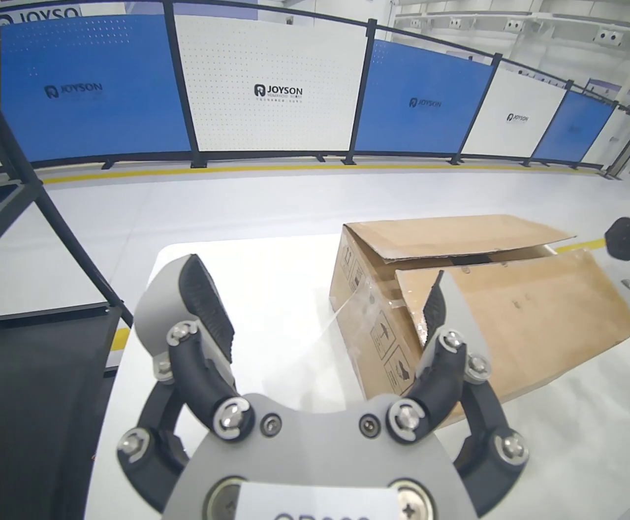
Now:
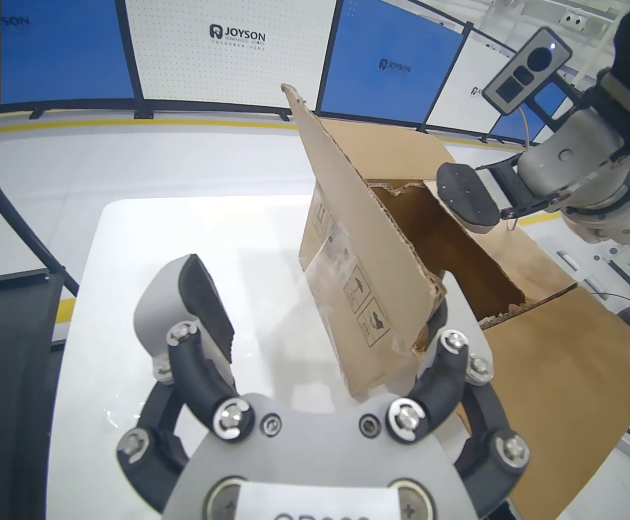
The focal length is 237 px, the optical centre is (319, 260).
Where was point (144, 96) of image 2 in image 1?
[199, 149]
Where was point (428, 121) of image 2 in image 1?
[463, 150]
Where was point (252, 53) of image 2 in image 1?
[291, 106]
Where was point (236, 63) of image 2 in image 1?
[276, 116]
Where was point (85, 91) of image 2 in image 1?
[151, 147]
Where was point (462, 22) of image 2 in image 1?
[491, 54]
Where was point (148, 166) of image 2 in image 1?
[200, 208]
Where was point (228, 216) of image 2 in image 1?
[263, 257]
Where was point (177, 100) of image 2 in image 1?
[226, 151]
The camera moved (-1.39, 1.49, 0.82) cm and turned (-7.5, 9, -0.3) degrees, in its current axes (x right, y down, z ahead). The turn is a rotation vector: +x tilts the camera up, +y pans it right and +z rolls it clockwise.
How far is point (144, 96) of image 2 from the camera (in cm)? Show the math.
Match in image 1: (199, 149)
Lens distortion: too large to triangulate
Depth by eye ≈ 171.8 cm
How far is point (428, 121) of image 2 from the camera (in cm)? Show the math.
Match in image 1: (463, 150)
Lens distortion: small
With the camera's turn undone = (463, 150) rotated by (7.5, -9, 0.3) degrees = (425, 121)
Shift in x = 425 - 428 = -3 px, too small to triangulate
Depth by eye ≈ 276.9 cm
